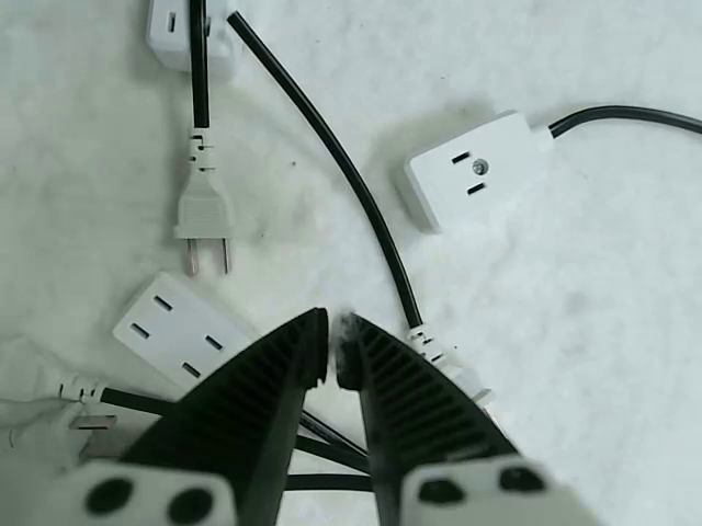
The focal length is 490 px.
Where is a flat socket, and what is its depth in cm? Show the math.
Location: (181, 322)
Edges: (157, 371), (210, 300)
Apparent span = √((210 - 157)² + (371 - 300)²) = 89 px
Physical span ≈ 2.9 cm
Depth = focal length · physical span / apparent span = 490 · 2.9 / 89 = 16.0 cm
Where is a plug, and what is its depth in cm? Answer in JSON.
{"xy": [205, 214], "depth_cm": 17.5}
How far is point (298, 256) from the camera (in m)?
0.188
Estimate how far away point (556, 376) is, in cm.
19.3
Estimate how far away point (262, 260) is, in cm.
18.8
